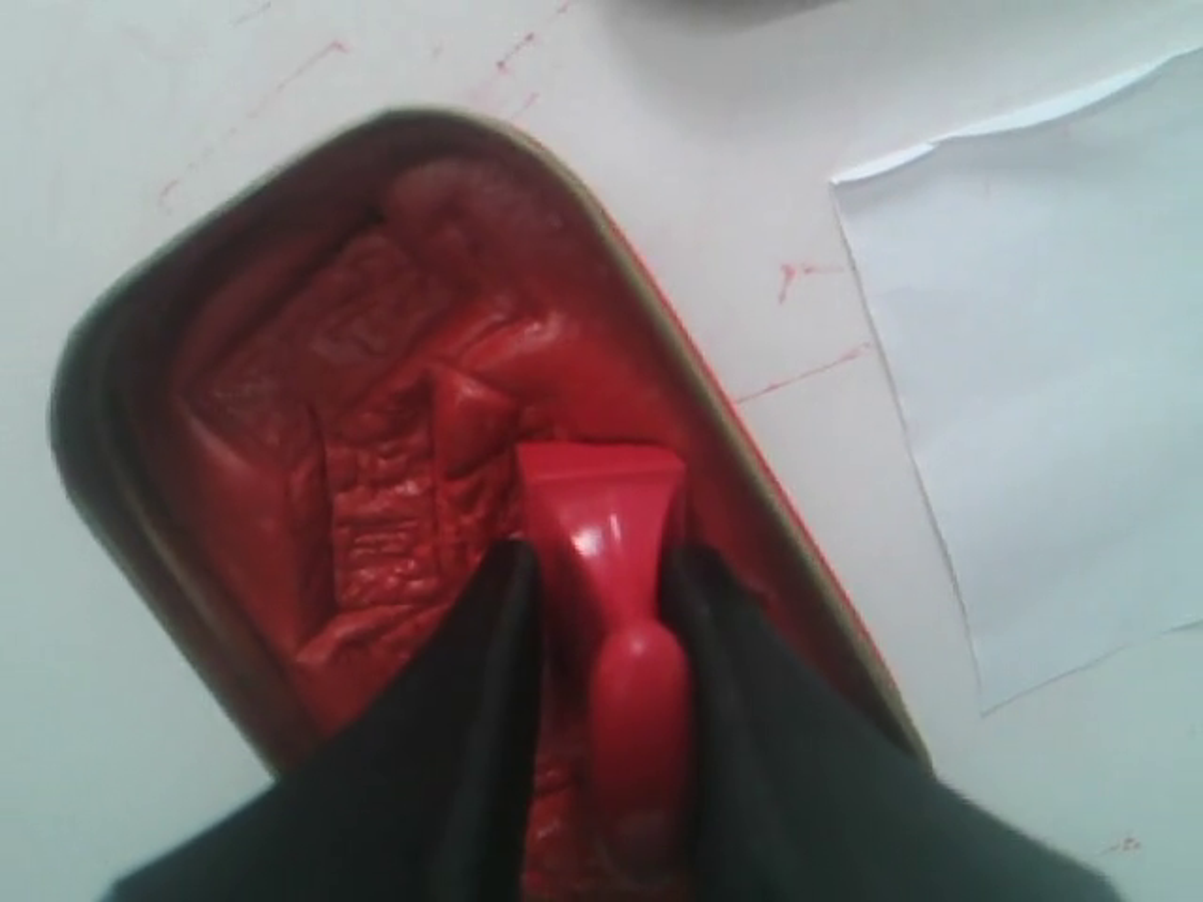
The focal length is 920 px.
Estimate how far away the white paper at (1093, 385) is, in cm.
19.5
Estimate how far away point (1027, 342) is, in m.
0.188
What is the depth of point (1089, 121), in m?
0.183
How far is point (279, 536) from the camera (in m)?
0.152
